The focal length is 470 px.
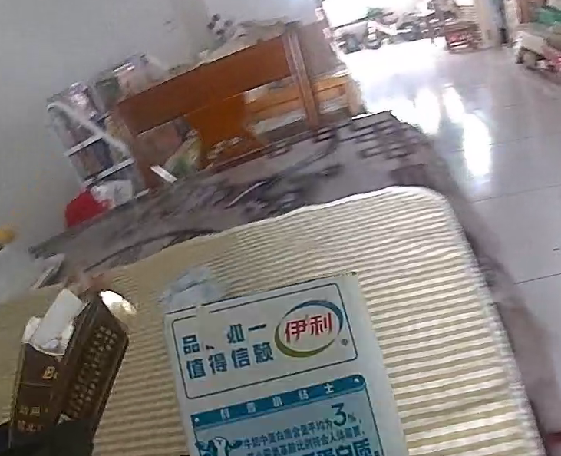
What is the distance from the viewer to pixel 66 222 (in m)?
1.260

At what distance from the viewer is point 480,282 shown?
14.21 inches

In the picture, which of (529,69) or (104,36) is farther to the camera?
(529,69)

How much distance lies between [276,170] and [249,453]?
0.678 metres

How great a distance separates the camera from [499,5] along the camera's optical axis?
4249 mm

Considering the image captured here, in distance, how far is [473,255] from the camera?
40.0 cm

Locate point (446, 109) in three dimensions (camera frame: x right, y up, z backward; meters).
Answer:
(1.102, 0.864, -3.060)

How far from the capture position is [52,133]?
4.272 ft

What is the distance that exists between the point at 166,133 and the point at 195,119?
6.9 centimetres

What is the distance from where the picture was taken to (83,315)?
0.619 feet

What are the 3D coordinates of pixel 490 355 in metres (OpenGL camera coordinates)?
(0.145, -0.082, -0.294)

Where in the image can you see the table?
[310, 266]

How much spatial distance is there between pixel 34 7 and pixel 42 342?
162.1 centimetres

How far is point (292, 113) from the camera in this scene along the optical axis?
903 mm

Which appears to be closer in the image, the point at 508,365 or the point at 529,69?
the point at 508,365

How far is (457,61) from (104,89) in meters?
3.698

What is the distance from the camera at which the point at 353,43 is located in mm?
5079

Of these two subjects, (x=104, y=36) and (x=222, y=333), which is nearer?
(x=222, y=333)
